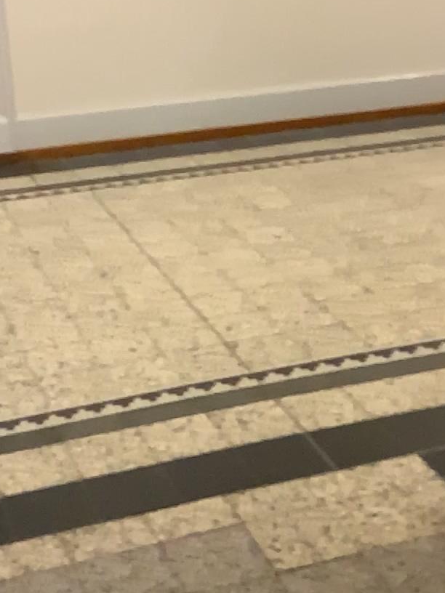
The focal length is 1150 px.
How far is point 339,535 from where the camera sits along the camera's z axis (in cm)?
261

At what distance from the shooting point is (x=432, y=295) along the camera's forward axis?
3887mm

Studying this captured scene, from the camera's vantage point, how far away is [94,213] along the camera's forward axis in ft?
15.8

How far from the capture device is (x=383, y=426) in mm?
3062

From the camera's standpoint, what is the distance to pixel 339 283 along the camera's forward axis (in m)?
3.99

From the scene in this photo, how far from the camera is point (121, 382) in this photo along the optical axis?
3.33 meters

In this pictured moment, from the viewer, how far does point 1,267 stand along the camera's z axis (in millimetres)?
4249

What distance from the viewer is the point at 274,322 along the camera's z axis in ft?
12.1

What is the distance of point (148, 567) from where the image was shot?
251cm
